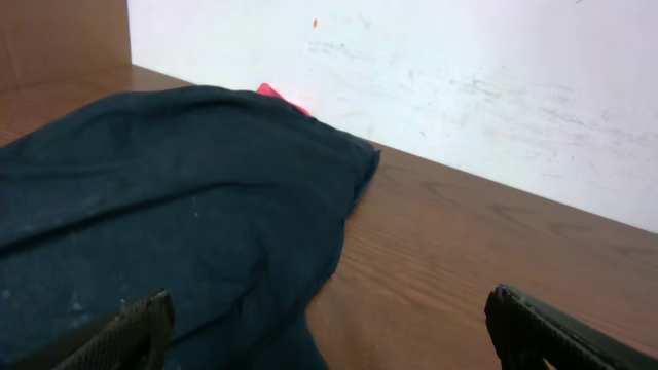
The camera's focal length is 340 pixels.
The navy garment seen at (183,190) on the left side of the tool? -> yes
Is the navy garment still farther away than 26 centimeters along the line the tool tip is pointing? -> no
